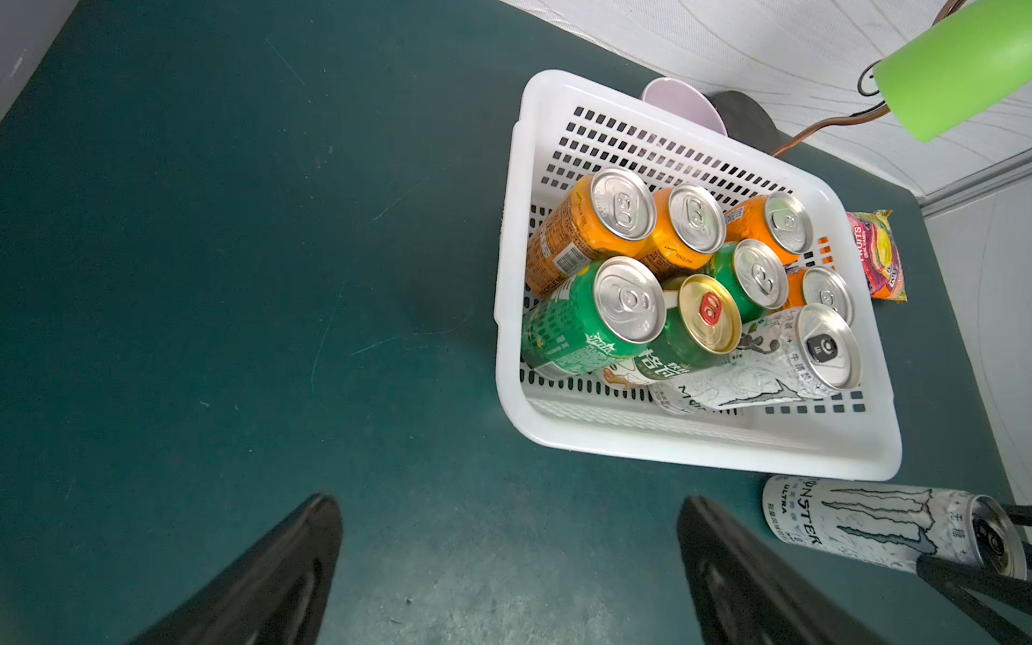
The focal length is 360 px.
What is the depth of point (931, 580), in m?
0.238
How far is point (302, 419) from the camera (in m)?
0.254
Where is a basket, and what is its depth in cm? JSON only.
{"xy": [586, 128], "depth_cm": 31.3}
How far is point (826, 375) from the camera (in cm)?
22.3
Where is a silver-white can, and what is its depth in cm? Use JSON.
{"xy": [883, 525], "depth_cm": 26.8}
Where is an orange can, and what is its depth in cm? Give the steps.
Location: (768, 218)
Edges: (736, 207), (812, 240)
Span in pixels = √((812 - 736)² + (240 - 207)²) = 83 px
Actual span ≈ 6.7 cm
Depth = focal length × actual span / span in pixels = 360 × 6.7 / 83 = 29.1 cm
